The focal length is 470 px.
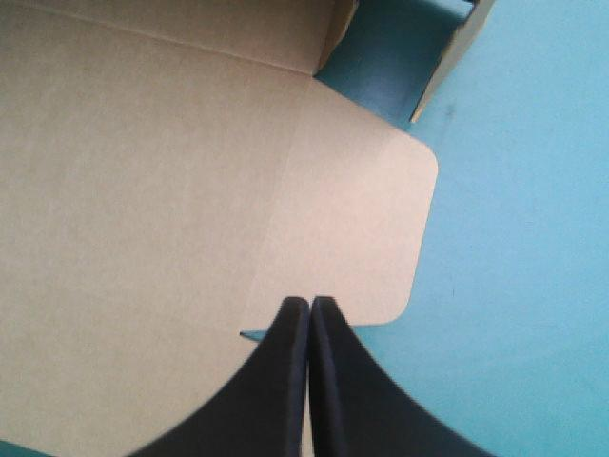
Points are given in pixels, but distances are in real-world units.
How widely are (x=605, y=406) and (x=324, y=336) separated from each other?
0.285 meters

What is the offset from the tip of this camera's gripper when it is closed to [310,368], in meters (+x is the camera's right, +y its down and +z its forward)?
(0.000, 0.003, -0.019)

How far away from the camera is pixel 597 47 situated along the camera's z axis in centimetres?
32.4

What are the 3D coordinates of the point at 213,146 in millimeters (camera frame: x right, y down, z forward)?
(-60, -40, 315)

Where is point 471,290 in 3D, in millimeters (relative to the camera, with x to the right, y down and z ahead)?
(108, 54, 303)

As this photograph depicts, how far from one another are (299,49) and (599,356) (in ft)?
0.910

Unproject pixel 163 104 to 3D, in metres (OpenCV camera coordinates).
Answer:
(-0.095, -0.069, 0.319)

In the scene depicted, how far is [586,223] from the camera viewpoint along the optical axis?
308 millimetres

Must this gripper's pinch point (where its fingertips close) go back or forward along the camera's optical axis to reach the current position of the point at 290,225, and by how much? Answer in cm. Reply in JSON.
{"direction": "forward", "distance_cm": 18.5}

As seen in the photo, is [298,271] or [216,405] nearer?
[216,405]

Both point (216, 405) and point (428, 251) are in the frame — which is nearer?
point (216, 405)

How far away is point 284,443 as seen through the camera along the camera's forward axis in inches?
2.42

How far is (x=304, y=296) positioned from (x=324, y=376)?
0.722ft

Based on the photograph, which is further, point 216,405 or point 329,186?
point 329,186

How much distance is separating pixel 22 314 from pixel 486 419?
0.972ft

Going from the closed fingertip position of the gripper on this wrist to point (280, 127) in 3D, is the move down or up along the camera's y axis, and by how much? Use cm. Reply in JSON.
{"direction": "up", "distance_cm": 8.6}

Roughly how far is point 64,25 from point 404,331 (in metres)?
0.308

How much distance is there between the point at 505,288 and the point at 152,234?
23.0cm

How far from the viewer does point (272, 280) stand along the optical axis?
0.993 ft

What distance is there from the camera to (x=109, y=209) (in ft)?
1.012

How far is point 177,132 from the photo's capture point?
316 millimetres

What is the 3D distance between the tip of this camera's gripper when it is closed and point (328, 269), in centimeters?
18.2

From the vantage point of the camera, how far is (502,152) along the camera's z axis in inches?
12.40

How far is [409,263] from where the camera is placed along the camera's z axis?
0.305m

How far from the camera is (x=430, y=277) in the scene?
304mm
